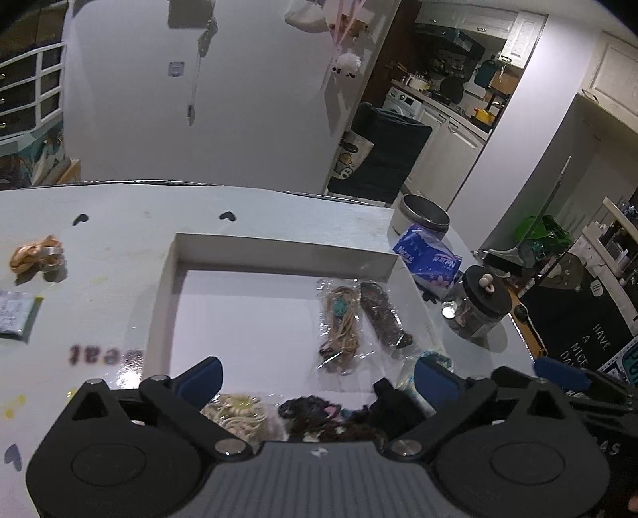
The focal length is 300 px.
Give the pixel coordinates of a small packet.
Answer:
[15,314]

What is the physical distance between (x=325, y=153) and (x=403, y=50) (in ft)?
8.060

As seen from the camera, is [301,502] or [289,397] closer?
[301,502]

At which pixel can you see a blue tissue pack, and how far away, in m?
(429,259), 0.463 m

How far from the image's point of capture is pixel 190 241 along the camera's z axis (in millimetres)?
342

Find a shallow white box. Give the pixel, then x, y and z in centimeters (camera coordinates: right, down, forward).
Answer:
(278,248), at (-5.0, -5.2, 38.3)

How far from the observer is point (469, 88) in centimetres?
203.5

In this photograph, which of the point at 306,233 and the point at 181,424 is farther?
the point at 306,233

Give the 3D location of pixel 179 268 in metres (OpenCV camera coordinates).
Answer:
(-0.177, -0.026, 0.352)

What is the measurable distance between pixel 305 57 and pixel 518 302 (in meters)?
1.617

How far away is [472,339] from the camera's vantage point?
0.431m

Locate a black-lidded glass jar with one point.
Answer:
(476,305)

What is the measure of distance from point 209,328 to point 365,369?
186mm

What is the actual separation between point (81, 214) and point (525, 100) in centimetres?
201.4

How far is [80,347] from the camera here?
0.247 meters

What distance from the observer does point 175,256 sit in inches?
13.28

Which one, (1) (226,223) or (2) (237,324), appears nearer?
(2) (237,324)

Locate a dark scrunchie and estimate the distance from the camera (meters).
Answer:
(314, 414), 0.235 meters

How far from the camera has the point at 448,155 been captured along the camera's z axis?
1.874 m

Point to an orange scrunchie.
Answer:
(36, 257)

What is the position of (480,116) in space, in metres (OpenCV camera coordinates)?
(1.094, -1.165, 1.535)

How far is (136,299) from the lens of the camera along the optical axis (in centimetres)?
31.1

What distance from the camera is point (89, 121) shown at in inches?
28.97
